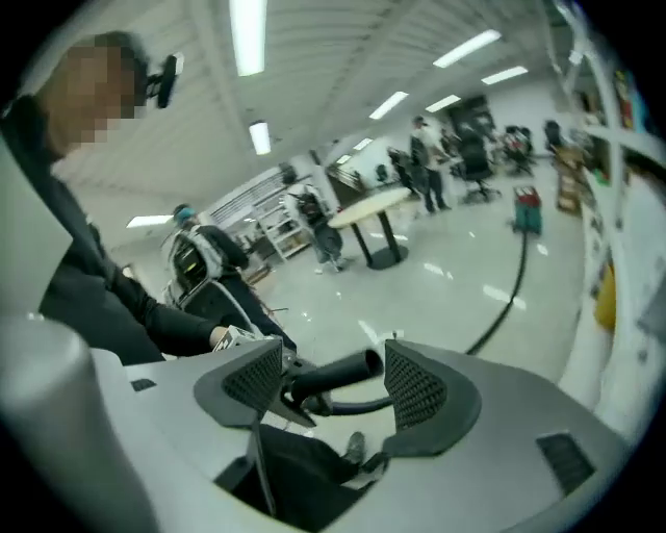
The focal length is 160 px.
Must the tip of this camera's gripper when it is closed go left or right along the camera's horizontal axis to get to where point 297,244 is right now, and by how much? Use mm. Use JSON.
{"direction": "left", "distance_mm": 988}

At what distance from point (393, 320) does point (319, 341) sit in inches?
27.95

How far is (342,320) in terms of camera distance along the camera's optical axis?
150.7 cm

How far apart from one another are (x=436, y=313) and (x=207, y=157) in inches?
155.19

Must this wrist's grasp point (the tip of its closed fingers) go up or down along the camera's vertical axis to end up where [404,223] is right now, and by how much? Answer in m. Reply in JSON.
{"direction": "up", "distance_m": 0.793}

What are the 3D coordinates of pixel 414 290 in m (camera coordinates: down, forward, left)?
(0.260, 1.348, -0.773)

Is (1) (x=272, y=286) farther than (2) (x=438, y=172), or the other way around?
(1) (x=272, y=286)

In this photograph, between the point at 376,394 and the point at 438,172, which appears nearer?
the point at 376,394

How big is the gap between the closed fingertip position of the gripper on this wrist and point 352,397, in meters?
1.119

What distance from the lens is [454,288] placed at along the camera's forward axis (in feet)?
3.673

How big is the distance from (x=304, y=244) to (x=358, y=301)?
3251mm

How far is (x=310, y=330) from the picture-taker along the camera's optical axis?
1.599m

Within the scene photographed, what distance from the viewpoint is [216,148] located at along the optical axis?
203.3cm

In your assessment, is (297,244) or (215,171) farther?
(297,244)

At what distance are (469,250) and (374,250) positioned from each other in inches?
52.56

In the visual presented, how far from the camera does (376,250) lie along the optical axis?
2382 millimetres

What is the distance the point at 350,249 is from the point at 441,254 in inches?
65.30

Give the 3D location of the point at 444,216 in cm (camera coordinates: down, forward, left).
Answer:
(-77.3, 221.3, -187.2)

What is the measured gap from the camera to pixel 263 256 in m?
4.363

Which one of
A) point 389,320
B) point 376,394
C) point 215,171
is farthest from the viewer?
point 215,171

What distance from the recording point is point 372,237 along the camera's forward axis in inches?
112.83

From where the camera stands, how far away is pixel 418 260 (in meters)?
1.668

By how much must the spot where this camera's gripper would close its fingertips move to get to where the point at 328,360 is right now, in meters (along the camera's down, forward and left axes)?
(0.757, 1.077, 0.016)

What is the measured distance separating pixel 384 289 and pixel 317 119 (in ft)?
12.935

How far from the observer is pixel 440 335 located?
2.914 ft

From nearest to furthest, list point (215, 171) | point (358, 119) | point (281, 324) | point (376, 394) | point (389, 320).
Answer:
1. point (376, 394)
2. point (389, 320)
3. point (281, 324)
4. point (215, 171)
5. point (358, 119)

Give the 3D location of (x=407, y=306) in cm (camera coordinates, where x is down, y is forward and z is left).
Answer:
(37.5, 125.1, -65.5)
